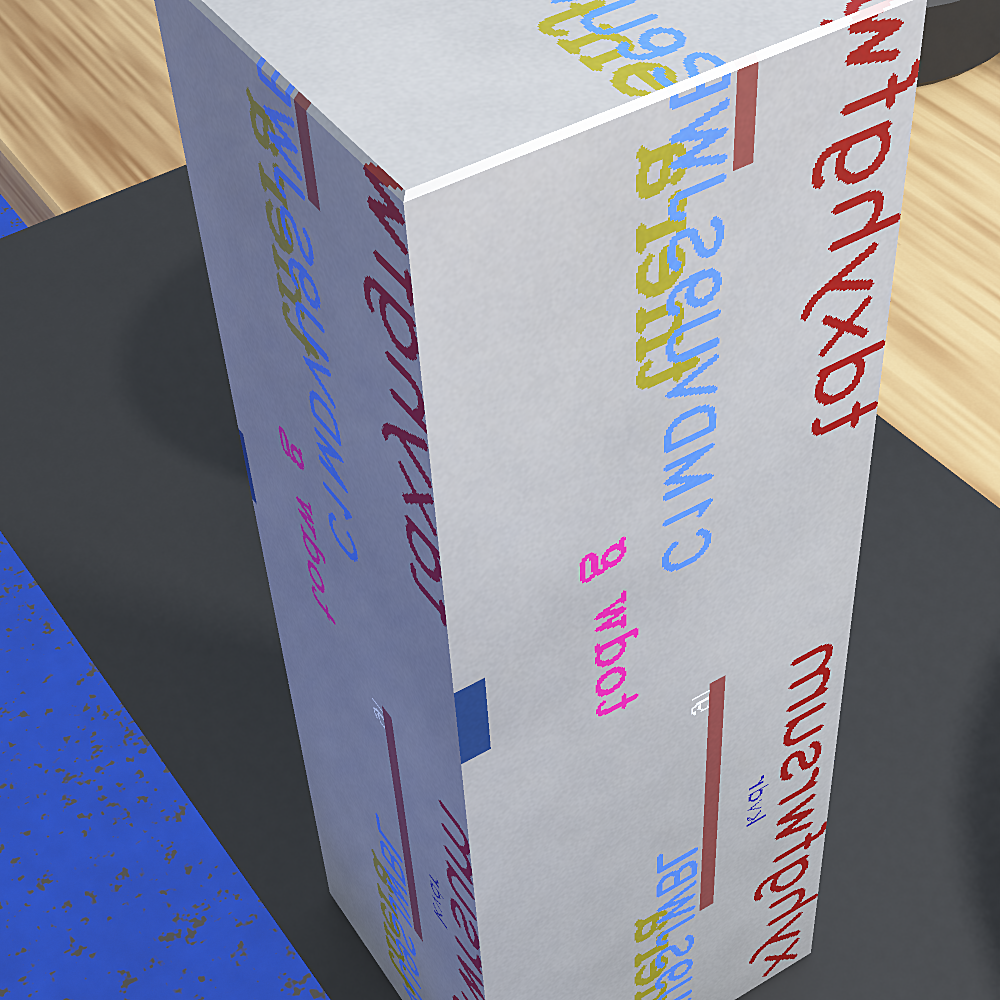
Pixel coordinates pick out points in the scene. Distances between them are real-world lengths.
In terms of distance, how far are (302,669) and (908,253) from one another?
0.279m

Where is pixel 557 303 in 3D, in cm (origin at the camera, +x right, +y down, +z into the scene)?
(0.7, -2.3, 22.3)

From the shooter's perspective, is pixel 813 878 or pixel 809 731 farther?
pixel 813 878

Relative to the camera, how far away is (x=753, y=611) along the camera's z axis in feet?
0.942

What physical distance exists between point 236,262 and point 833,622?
11.3 centimetres

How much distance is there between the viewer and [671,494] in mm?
258

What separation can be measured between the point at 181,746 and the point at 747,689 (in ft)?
0.547

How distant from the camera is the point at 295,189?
9.00 inches

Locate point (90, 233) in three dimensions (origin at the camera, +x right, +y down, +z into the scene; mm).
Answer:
(-124, -81, 566)

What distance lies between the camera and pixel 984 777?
0.404 m

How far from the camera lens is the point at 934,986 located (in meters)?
0.368

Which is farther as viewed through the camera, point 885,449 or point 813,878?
point 885,449

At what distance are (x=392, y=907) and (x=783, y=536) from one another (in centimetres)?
11.4

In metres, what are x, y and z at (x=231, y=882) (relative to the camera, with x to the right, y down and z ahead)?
(-0.217, 0.309, 1.505)

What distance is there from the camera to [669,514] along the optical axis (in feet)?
0.854

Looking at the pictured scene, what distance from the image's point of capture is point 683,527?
26.4 centimetres

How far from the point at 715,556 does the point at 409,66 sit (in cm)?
9.0

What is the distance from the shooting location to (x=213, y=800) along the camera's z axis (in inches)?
16.13

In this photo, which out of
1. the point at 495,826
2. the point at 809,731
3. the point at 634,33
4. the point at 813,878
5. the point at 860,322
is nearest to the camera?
the point at 634,33

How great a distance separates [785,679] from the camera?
0.999ft

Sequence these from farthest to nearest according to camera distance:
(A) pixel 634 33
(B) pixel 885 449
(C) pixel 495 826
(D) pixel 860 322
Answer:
(B) pixel 885 449 > (C) pixel 495 826 > (D) pixel 860 322 > (A) pixel 634 33

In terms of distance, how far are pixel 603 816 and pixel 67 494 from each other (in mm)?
231

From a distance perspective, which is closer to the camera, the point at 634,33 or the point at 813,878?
the point at 634,33
